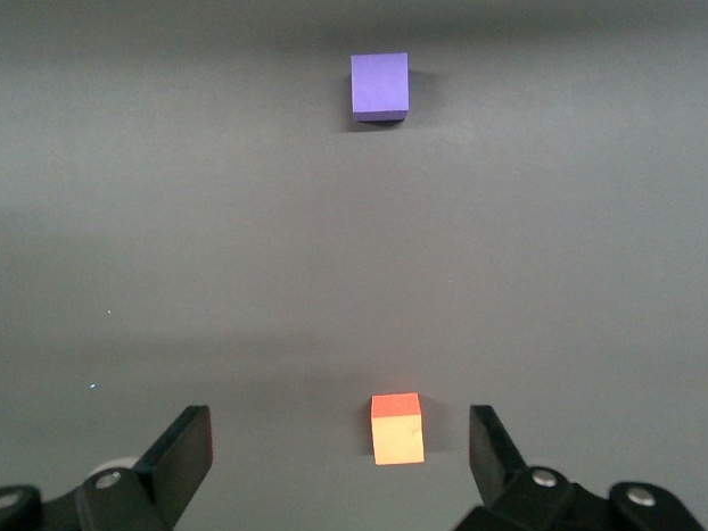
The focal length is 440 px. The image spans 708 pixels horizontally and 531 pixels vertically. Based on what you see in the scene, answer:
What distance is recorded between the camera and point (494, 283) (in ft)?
1.812

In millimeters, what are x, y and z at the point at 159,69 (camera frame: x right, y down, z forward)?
(-236, -239, 536)

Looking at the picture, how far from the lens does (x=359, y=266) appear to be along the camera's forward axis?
55.9cm

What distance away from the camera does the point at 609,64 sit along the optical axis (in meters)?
0.504

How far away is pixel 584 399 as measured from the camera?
569 millimetres

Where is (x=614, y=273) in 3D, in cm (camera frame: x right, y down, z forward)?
(32.5, 1.0, 54.1)

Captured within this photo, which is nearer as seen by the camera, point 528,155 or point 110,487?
point 110,487

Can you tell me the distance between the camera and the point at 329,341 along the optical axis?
1.894 feet

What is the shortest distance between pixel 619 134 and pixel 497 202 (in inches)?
6.39

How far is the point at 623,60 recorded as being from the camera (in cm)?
50.2

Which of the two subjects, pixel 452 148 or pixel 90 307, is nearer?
pixel 452 148

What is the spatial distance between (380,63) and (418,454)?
17.96 inches

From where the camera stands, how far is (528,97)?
51.5cm

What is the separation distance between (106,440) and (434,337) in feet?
1.580

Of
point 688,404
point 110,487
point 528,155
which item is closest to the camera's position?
point 110,487

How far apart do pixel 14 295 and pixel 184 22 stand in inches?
16.72

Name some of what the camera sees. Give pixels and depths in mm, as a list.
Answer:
- purple block (379,85): 471 mm

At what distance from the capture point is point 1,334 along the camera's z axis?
0.606 m
